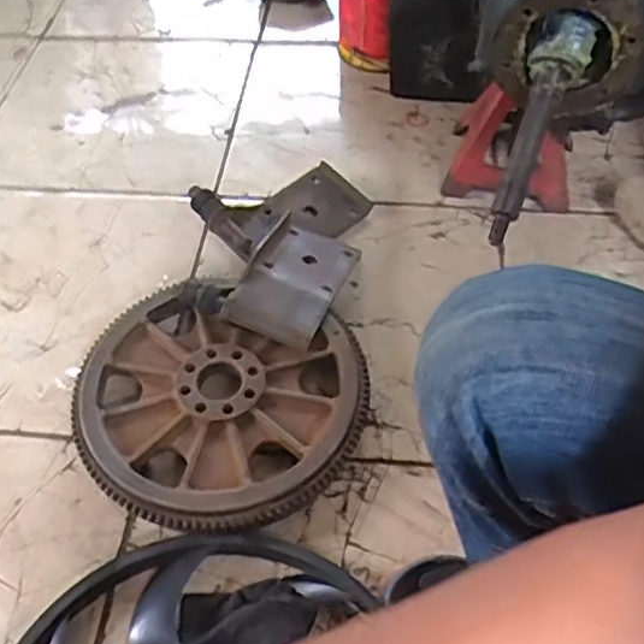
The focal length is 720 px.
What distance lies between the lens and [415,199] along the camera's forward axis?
1.026 m

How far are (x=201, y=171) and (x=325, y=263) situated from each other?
27.8 cm

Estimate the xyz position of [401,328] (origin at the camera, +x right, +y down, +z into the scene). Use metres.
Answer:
(0.098, 0.008, 0.895)

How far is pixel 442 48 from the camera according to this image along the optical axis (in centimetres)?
104.8

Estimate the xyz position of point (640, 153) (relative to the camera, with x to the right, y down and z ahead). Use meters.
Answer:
(0.457, -0.241, 1.048)

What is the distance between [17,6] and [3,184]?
0.431 m

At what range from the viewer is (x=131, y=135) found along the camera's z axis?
43.41 inches

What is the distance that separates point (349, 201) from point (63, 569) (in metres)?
0.581

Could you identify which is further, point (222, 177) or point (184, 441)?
point (222, 177)

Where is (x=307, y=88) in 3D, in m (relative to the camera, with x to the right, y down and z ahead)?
(-0.028, -0.442, 1.374)

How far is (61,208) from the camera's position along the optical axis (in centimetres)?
101.6

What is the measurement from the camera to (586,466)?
0.329 m

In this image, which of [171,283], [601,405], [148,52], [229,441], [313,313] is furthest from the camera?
[148,52]

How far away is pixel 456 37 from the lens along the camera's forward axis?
3.376 feet

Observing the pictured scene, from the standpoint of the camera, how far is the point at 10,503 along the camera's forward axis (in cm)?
75.8

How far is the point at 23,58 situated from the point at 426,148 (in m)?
0.702

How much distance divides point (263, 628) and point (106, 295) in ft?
1.607

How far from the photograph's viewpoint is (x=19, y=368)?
858 millimetres

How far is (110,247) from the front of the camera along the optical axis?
0.971 metres

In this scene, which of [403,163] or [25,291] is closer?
[25,291]

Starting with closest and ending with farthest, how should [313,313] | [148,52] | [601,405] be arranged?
1. [601,405]
2. [313,313]
3. [148,52]

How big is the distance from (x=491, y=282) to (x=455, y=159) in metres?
0.716

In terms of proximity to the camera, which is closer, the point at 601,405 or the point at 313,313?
the point at 601,405
